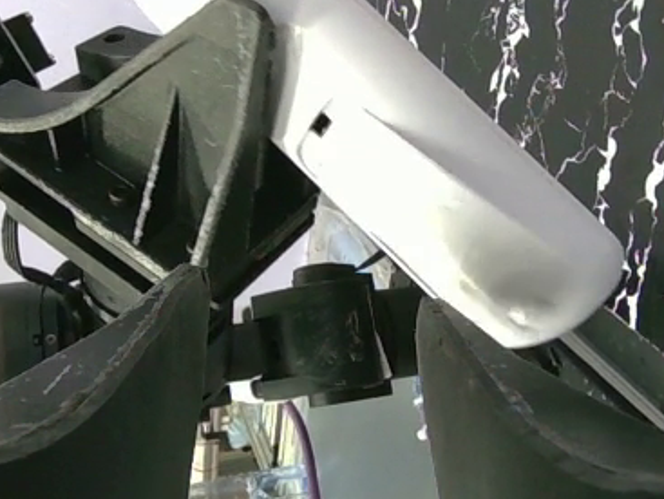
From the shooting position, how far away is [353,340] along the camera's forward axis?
0.436m

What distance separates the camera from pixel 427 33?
0.533 metres

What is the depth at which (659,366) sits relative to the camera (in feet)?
1.169

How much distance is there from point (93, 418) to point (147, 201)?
0.112 meters

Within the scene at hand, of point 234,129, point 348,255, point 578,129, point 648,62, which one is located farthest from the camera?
point 348,255

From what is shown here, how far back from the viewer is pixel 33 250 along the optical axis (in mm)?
675

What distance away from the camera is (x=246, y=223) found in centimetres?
19.0

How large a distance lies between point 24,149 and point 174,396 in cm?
13.0

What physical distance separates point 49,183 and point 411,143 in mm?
114

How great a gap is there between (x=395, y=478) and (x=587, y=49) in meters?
0.415

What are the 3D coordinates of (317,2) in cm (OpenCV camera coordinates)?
(-0.3, -5.4, 15.3)

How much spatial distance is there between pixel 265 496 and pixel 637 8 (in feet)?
2.327

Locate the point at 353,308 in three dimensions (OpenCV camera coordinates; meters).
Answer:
(0.013, 0.036, 0.439)

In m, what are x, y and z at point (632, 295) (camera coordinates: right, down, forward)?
(0.153, 0.023, 0.366)

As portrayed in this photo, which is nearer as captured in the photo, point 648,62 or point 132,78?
point 132,78

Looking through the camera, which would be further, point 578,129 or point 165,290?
point 578,129

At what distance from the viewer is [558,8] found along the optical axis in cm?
39.8

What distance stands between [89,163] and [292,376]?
0.822ft

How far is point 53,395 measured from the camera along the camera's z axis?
0.093 metres

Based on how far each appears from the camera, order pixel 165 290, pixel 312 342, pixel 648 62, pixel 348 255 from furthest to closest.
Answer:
pixel 348 255 → pixel 312 342 → pixel 648 62 → pixel 165 290

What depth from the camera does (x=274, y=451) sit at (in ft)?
3.327

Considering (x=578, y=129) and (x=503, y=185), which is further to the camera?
(x=578, y=129)

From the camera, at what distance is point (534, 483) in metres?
0.082
